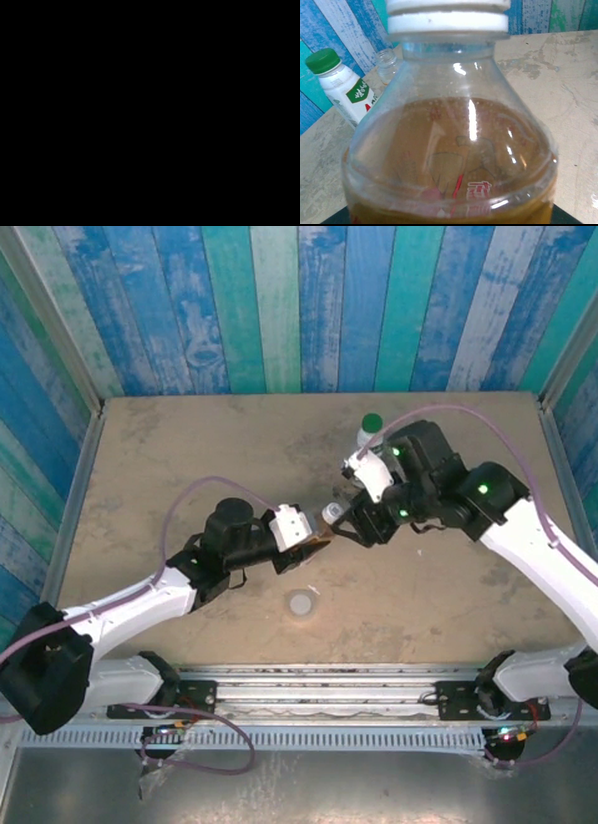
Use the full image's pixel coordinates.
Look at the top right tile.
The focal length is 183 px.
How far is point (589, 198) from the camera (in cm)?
22.6
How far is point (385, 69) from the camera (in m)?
0.336
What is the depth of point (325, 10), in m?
0.518
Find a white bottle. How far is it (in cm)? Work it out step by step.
Pixel: (347, 93)
Opposite edges: (327, 95), (355, 73)
Apparent span = √((355 − 327)² + (95 − 73)²) = 36 px
Real span ≈ 5.2 cm
Depth = focal length × real span ÷ apparent span = 183 × 5.2 ÷ 36 = 26.4 cm
